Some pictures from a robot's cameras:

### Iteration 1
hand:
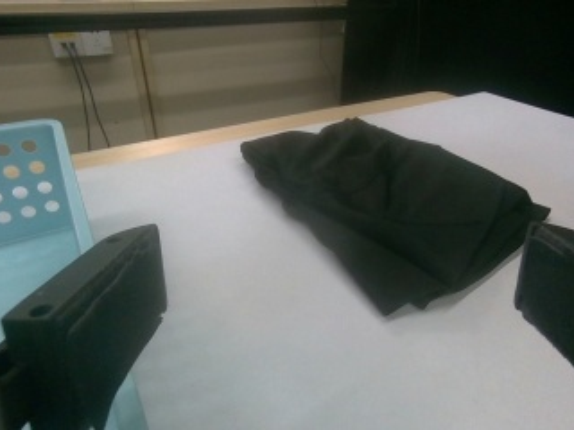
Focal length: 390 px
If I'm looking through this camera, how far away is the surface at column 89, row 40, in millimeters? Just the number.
1251
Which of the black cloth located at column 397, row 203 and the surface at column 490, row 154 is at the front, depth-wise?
black cloth located at column 397, row 203
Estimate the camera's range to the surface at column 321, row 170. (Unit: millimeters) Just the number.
341

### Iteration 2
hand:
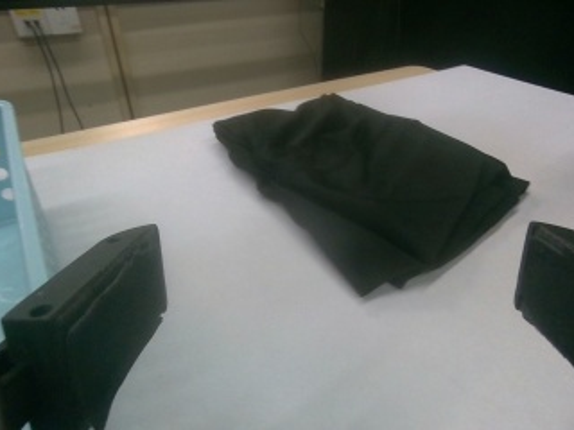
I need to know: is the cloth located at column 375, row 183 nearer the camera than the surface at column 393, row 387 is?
Nope
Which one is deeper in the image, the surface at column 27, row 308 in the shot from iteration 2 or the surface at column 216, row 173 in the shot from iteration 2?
surface at column 216, row 173 in the shot from iteration 2
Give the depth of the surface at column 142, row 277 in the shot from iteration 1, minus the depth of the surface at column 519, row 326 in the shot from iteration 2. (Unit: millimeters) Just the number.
-126
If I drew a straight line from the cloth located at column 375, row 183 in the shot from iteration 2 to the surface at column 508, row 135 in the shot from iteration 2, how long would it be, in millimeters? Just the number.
220
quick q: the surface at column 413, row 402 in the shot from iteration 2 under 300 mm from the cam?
Yep
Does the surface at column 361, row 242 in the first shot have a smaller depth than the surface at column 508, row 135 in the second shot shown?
Yep
